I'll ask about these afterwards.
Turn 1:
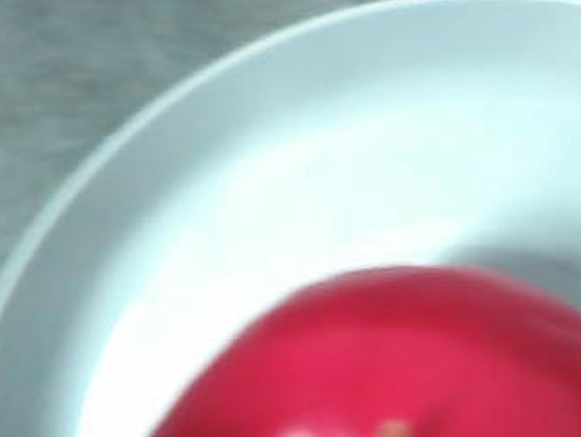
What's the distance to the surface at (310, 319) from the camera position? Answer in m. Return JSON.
{"value_m": 0.093}
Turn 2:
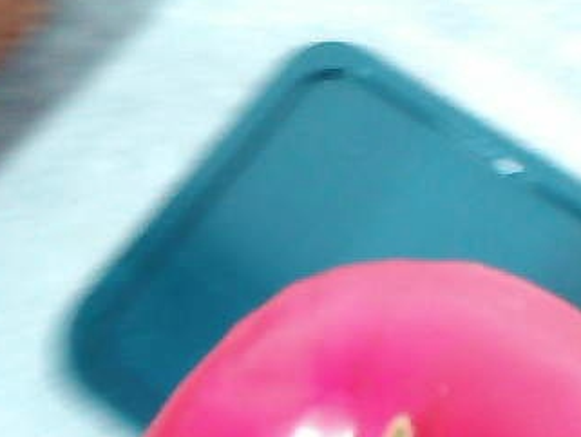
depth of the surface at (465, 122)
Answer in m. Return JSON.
{"value_m": 0.303}
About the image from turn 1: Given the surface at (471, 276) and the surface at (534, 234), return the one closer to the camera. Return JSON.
{"value": "surface at (471, 276)"}
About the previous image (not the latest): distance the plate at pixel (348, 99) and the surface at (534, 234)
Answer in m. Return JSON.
{"value_m": 0.042}
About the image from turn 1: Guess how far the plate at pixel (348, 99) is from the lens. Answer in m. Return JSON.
{"value_m": 0.152}
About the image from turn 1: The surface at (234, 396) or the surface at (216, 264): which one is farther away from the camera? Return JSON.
{"value": "surface at (216, 264)"}
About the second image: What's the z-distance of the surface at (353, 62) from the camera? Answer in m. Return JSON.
{"value_m": 0.318}
